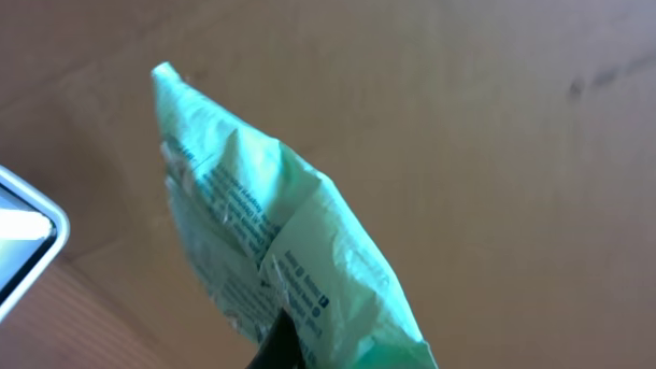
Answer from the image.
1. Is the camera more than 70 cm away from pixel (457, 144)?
no
